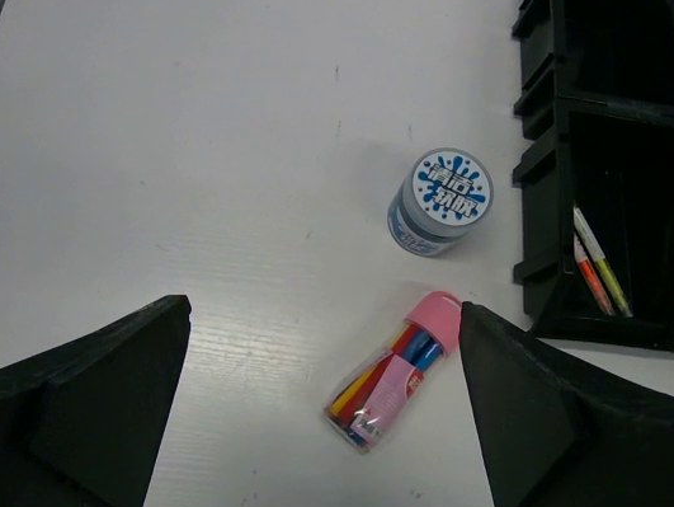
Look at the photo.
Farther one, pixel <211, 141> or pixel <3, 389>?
Pixel <211, 141>.

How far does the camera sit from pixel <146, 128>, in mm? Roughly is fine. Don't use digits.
Four hundred seventeen millimetres.

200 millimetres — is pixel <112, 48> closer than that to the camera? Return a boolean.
False

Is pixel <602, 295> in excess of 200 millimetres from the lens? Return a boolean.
True

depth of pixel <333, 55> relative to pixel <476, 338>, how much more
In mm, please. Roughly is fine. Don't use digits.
Three hundred thirty-one millimetres.

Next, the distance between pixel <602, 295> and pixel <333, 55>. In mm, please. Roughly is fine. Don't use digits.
Three hundred seventeen millimetres.

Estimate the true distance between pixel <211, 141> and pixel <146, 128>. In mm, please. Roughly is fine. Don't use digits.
Fifty-four millimetres.

